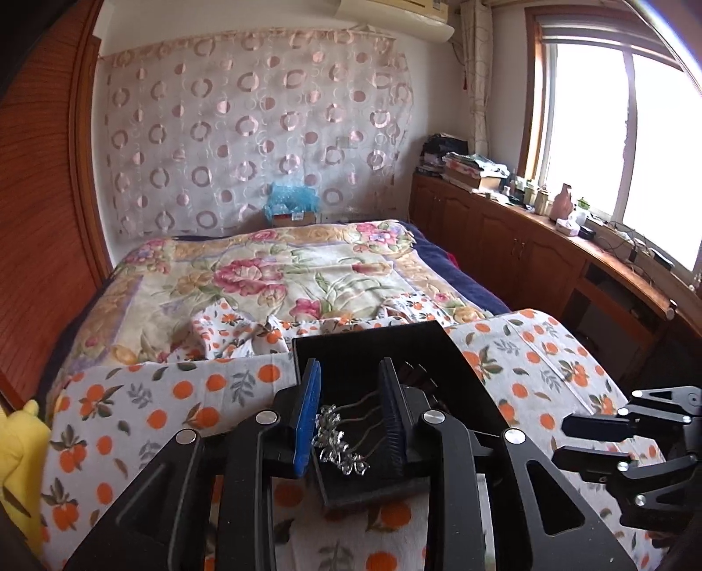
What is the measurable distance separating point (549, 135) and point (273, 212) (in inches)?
81.29

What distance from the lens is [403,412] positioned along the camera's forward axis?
8.1 centimetres

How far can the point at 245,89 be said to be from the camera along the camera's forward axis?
1.271 metres

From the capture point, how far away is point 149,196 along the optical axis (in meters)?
1.410

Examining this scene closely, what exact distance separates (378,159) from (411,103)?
555 millimetres

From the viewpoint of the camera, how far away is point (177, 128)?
4.086 feet

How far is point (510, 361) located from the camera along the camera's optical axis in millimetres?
270

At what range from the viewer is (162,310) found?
71.6cm

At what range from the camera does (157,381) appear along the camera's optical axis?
8.22 inches

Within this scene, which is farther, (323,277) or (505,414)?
(323,277)

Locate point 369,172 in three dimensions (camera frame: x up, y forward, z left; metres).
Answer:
(0.949, 1.878, -0.140)

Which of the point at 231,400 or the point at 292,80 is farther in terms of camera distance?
the point at 292,80

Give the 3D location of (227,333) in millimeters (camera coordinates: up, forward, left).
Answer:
(-89, 650, 320)

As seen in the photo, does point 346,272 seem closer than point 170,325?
No

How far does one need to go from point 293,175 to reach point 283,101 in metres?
0.565

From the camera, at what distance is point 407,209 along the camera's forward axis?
2160 millimetres

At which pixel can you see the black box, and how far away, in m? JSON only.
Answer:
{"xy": [456, 364], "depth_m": 0.202}

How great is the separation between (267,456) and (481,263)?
5.614 feet
